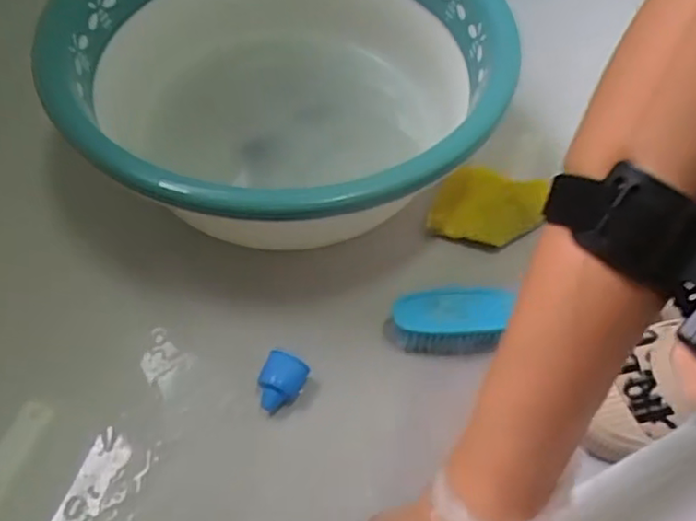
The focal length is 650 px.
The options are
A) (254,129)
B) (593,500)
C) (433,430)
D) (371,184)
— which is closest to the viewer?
(593,500)

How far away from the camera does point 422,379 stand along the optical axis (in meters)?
0.496

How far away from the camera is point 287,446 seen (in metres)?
0.468

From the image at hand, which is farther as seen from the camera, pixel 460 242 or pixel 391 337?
pixel 460 242

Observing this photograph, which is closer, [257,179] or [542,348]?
[542,348]

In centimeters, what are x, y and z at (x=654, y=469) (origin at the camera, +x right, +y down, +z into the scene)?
(16.4, 11.2, 34.8)

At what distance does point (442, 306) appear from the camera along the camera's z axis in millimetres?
496

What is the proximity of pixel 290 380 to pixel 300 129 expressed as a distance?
0.283 m

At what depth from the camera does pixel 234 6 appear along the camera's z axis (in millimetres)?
647

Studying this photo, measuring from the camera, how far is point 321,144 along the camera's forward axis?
2.143 ft

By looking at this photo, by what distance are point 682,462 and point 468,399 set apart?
162mm

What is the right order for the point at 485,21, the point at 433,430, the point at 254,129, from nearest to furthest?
the point at 433,430
the point at 485,21
the point at 254,129

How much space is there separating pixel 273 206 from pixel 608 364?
23.0 centimetres

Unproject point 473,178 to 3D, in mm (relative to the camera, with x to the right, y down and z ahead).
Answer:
(114, -75, 585)

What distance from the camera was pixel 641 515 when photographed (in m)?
0.325

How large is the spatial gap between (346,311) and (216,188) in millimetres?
170

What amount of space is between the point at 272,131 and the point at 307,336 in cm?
22.8

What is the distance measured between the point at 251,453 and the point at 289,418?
0.036m

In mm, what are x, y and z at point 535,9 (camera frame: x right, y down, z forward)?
(251, -337, 859)

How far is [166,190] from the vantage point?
1.393 feet

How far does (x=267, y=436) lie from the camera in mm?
474

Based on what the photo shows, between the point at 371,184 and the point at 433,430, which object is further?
the point at 433,430

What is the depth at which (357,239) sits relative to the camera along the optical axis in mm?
566
